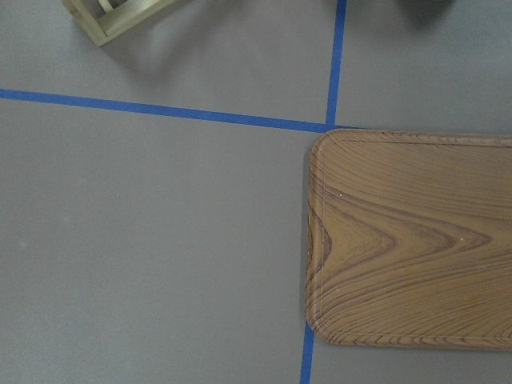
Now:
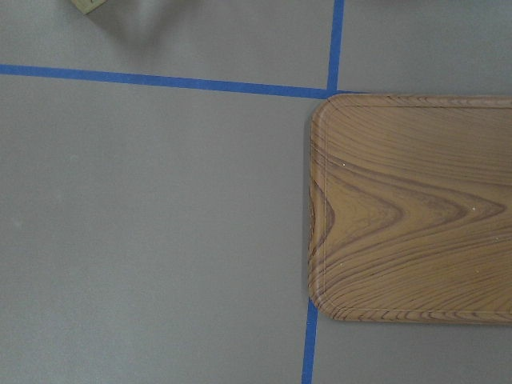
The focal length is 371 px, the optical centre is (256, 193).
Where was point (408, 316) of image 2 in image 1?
[400, 341]
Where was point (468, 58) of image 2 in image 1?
[455, 98]
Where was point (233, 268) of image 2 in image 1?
[233, 292]
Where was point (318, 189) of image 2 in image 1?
[316, 217]
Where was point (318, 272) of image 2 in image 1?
[315, 297]
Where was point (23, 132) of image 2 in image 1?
[34, 156]
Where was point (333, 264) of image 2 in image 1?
[329, 289]
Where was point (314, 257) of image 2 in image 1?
[311, 282]
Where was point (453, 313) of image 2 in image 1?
[443, 338]
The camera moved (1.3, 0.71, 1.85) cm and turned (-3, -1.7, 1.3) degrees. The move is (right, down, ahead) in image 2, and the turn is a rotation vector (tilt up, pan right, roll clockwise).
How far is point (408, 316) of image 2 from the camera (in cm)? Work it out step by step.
Match in image 1: (400, 341)
Lens distortion: small
Corrected for the turn = (400, 341) rotated by (3, 1.7, -1.3) degrees = (413, 317)
Disparity in x = 413 - 408 = 5 px, too small to triangulate
Depth ≈ 34.7 cm
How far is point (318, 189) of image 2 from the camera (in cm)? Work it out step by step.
Match in image 1: (316, 217)
Lens distortion: small
Corrected for the turn = (316, 217) rotated by (3, 1.7, -1.3) degrees = (328, 196)
Disparity in x = 328 - 318 = 10 px
Pixels from centre = 328 - 256 = 72 px
Depth = (focal length · move right - pixels from centre · move ahead) / disparity = (371 · 1.3 - 72 · 1.85) / 10 = (482.3 - 133.2) / 10 = 349.1 / 10 = 34.9 cm
